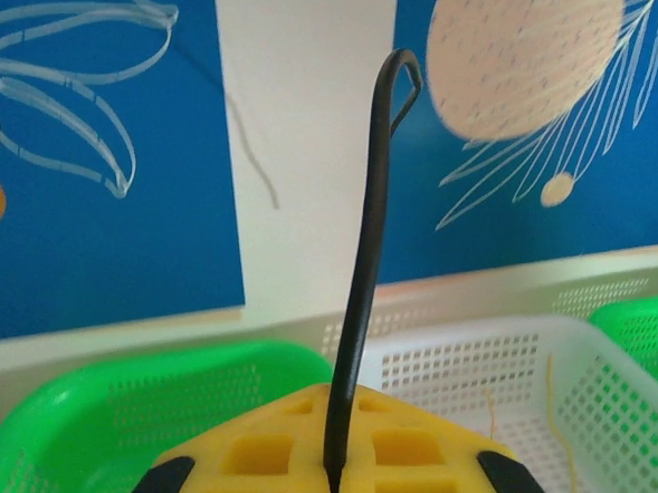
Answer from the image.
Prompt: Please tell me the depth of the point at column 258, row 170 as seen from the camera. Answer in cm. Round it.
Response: Roughly 34 cm.

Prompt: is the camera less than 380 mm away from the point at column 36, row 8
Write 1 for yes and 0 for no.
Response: 1

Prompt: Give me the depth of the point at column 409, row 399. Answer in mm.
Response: I'd say 424 mm.

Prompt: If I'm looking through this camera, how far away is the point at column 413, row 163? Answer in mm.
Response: It's about 375 mm away.

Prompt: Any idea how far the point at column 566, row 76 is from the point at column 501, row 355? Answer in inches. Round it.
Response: Somewhere around 10 in.

